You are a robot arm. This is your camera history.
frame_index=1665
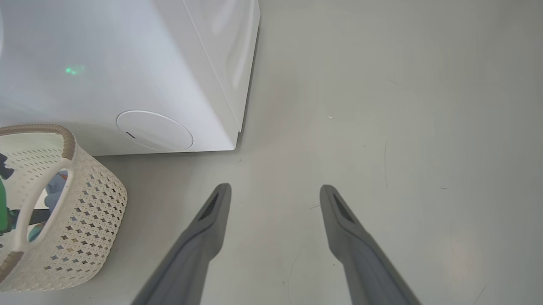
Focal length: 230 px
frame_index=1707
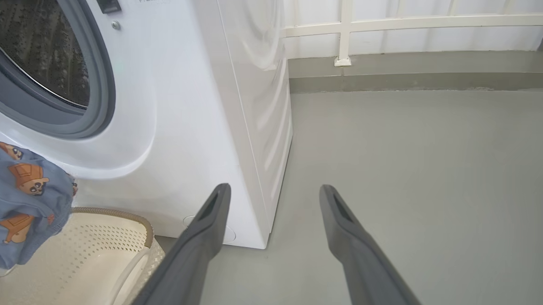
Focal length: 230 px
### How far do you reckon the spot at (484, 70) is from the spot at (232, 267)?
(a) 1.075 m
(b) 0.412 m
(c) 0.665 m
a

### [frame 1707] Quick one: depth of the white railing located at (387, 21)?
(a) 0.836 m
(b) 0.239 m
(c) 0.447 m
a

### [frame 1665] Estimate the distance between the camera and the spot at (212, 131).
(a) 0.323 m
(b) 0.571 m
a

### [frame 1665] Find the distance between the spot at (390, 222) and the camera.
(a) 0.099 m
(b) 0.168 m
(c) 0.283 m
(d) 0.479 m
c

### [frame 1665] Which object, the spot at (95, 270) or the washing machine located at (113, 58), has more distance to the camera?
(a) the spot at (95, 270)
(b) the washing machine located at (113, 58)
a

